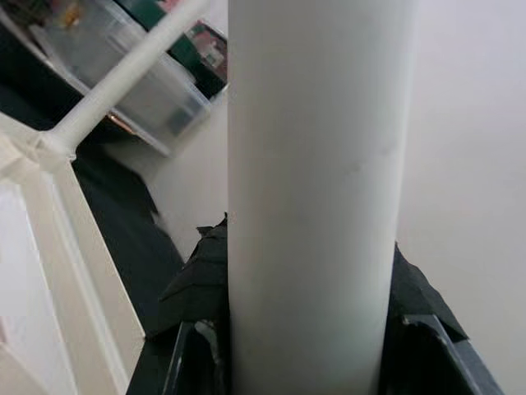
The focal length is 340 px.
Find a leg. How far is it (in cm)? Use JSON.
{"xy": [317, 189], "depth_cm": 5.4}
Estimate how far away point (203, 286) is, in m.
0.064
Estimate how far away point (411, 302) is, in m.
0.061
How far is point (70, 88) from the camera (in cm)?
53.4
